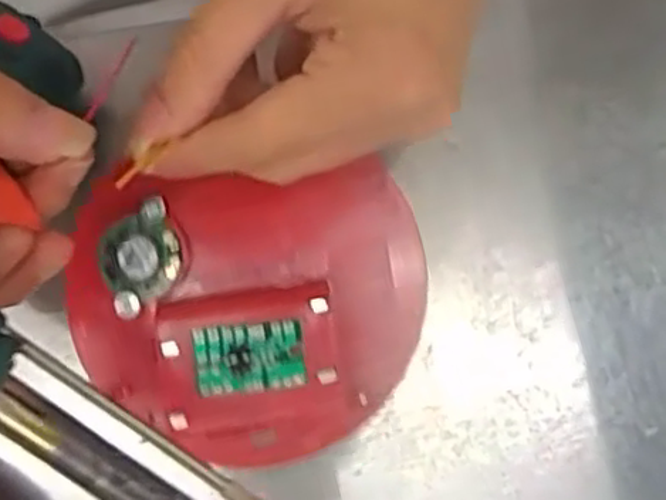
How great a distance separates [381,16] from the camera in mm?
216

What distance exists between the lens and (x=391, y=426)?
12.10 inches

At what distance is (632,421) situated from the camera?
1.830ft

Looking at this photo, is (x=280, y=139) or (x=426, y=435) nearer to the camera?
(x=280, y=139)

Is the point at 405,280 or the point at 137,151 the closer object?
the point at 137,151

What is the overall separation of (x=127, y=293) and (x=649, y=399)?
15.12 inches

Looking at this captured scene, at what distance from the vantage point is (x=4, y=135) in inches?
8.93

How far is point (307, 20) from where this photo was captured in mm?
228

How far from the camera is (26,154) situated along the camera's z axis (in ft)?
0.756

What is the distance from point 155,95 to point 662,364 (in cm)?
41.9

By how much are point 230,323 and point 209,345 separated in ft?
0.034

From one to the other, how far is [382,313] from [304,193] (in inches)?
2.06

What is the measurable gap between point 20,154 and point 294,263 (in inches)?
4.43

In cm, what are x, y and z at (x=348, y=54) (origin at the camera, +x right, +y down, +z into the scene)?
(0.4, -5.0, 21.9)

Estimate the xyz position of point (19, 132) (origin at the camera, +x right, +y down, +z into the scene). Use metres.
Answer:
(-0.083, -0.031, 0.228)

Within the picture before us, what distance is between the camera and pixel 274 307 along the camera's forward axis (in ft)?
0.945

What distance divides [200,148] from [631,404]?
1.365 feet

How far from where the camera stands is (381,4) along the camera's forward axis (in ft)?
0.710

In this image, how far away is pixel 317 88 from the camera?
221 millimetres

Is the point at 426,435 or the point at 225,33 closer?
the point at 225,33

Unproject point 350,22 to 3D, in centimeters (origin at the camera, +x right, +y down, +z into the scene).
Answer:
(0.4, -5.8, 21.9)
